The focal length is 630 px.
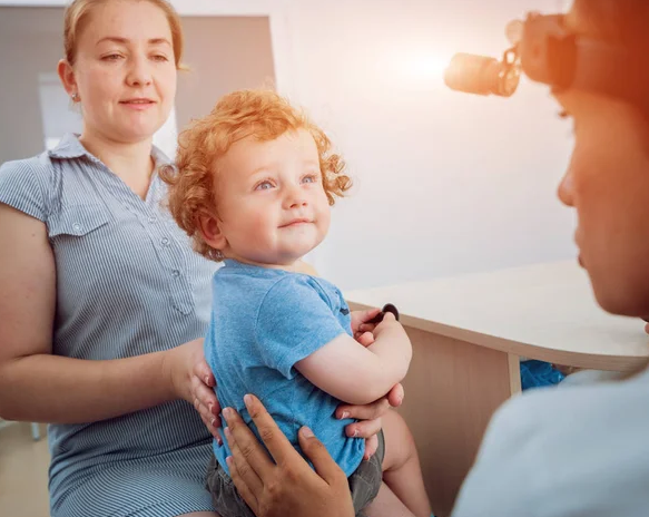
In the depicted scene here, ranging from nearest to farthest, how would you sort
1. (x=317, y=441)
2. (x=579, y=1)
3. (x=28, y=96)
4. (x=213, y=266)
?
(x=579, y=1) → (x=317, y=441) → (x=213, y=266) → (x=28, y=96)

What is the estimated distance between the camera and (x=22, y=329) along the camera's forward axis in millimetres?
694

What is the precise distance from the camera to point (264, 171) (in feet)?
1.88

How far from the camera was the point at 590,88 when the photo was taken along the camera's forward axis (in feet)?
0.67

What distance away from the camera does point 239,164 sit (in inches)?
22.7

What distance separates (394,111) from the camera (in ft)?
5.73

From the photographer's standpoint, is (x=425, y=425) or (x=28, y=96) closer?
(x=425, y=425)

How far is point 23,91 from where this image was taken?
1.35m

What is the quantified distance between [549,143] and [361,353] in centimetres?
131

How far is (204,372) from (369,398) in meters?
0.16

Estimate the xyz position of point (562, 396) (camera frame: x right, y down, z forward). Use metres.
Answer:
(0.08, 0.04, 0.21)

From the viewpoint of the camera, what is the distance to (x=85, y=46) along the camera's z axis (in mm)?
777

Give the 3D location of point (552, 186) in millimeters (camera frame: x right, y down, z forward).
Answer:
(623, -196, 1729)

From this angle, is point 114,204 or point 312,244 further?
point 114,204

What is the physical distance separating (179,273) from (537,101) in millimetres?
1294

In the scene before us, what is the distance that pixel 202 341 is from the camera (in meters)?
0.65

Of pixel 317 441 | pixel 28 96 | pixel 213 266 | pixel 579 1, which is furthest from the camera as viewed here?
pixel 28 96

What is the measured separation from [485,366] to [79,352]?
479mm

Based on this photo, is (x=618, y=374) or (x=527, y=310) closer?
(x=618, y=374)

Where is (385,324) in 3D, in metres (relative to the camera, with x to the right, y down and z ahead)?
(0.06, 0.07, 0.63)

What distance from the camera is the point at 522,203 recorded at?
1.79 m

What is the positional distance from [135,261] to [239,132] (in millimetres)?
239

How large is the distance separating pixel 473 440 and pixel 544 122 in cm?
110
